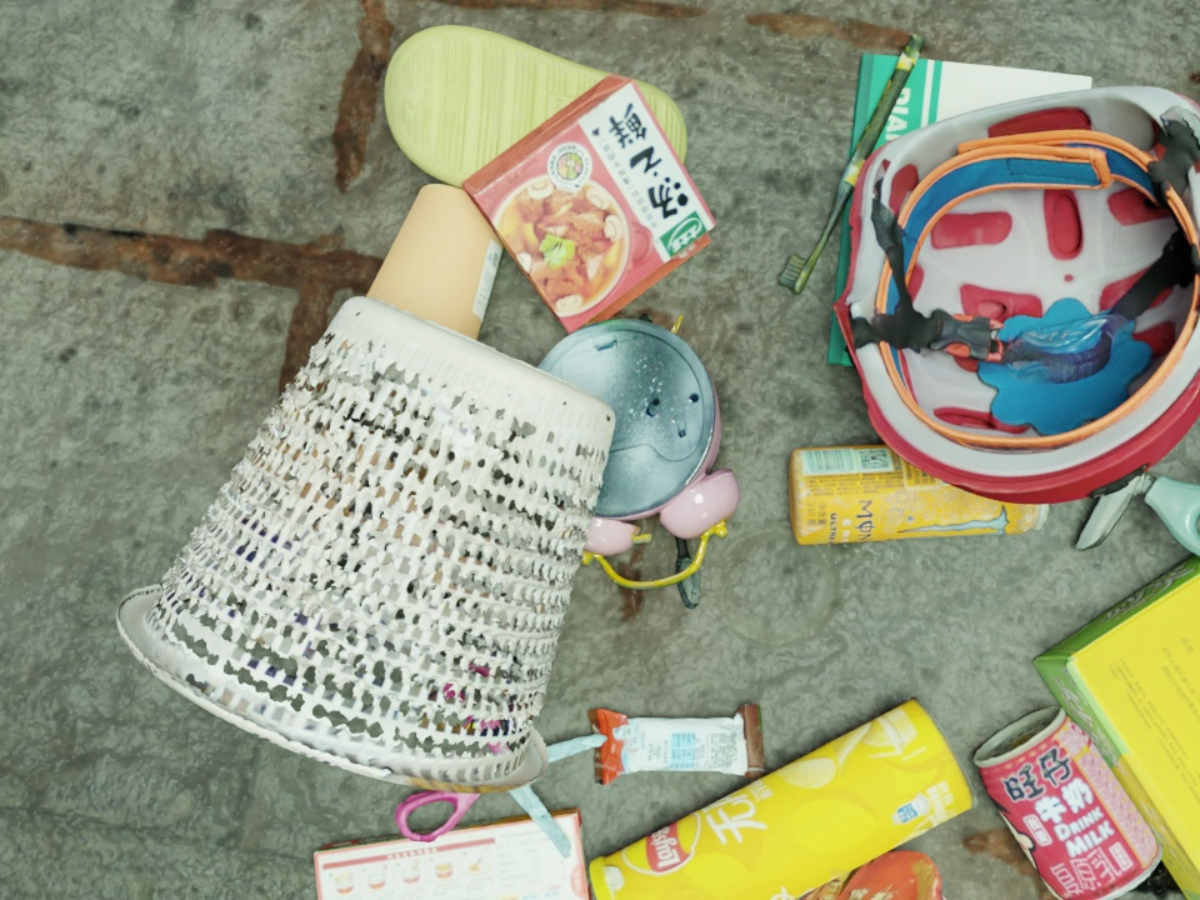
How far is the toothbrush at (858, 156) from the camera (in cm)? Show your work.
Edges: (920, 36), (788, 290)
Physical size across the view ≈ 18.2 cm
Size in the image = sqrt((920 - 788)^2 + (290 - 36)^2) = 286 px
Focal length ≈ 1150 px
Depth = focal length * physical size / size in the image = 1150 * 18.2 / 286 = 73.2 cm
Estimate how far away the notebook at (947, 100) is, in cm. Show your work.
Edges: (885, 54), (848, 366)
Physical size across the view ≈ 20.1 cm
Size in the image = sqrt((885 - 848)^2 + (366 - 54)^2) = 314 px
Depth = focal length * physical size / size in the image = 1150 * 20.1 / 314 = 73.6 cm
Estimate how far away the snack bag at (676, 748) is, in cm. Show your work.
Edges: (595, 750), (762, 743)
Physical size across the view ≈ 10.0 cm
Size in the image = sqrt((762 - 595)^2 + (750 - 743)^2) = 167 px
Depth = focal length * physical size / size in the image = 1150 * 10.0 / 167 = 68.9 cm
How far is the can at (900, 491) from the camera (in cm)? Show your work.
Edges: (790, 519), (1048, 506)
Physical size across the view ≈ 15.4 cm
Size in the image = sqrt((1048 - 790)^2 + (519 - 506)^2) = 258 px
Depth = focal length * physical size / size in the image = 1150 * 15.4 / 258 = 68.6 cm
